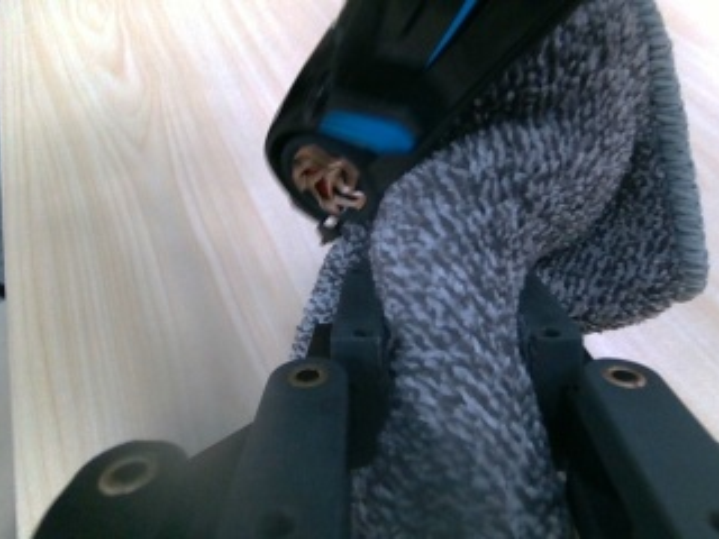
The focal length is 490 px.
Q: Is the spot at (517, 257) in excess of 40 mm from the lens?
A: yes
Q: Which sits closer to the camera, the grey cloth seen at (502, 259) or the spot at (225, 142), in this frame?
A: grey cloth seen at (502, 259)
Q: Which object, the spot at (475, 320) or the spot at (156, 133), has more distance to the camera?
A: spot at (156, 133)
Q: the depth at the spot at (594, 196), in mm? Digits only.
A: 85
Q: Based on this photo, what's the distance between the grey cloth seen at (502, 259) and the spot at (517, 257), in mm? Digits only.
A: 4
